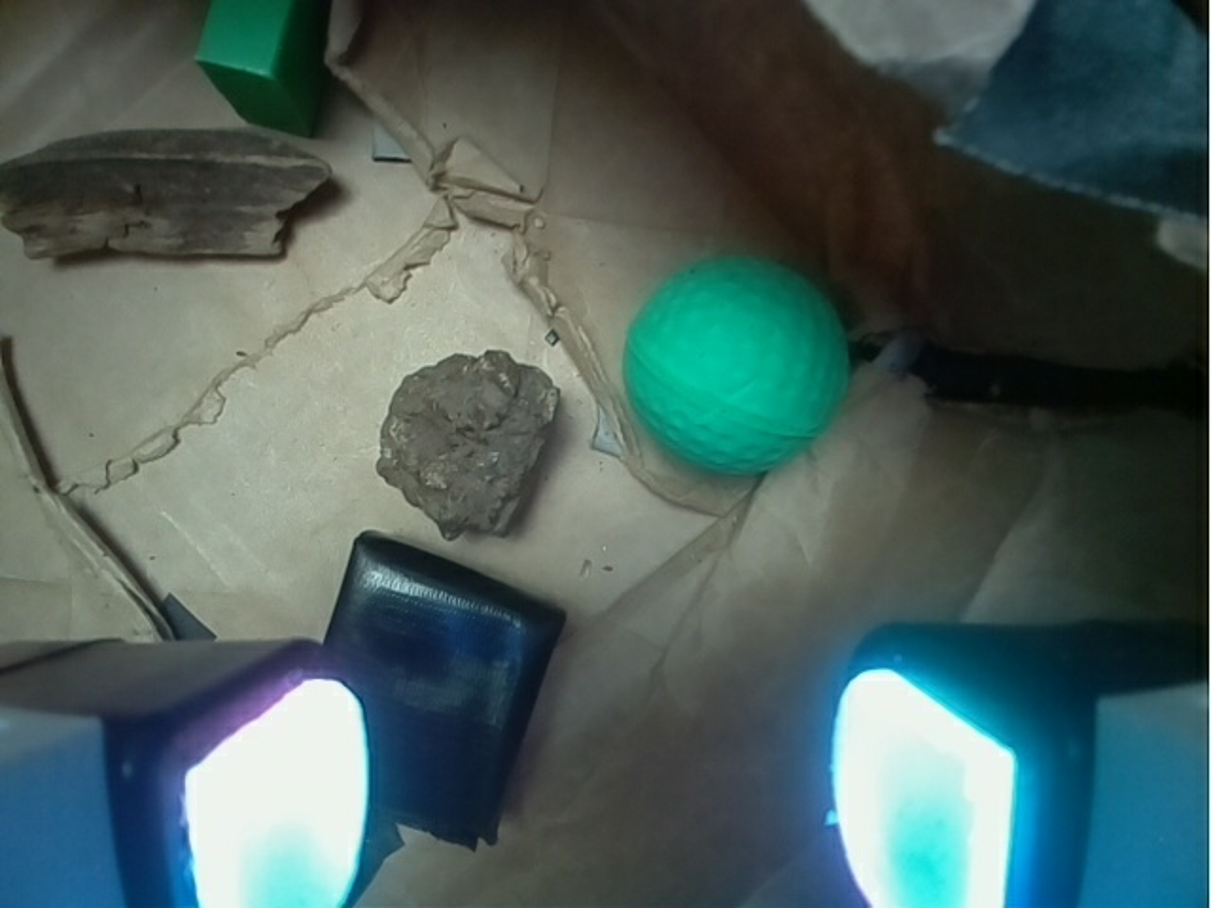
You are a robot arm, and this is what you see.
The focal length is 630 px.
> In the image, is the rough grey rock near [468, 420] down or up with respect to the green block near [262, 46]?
down
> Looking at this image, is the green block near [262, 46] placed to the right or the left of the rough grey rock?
left
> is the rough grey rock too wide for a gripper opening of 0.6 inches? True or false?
true
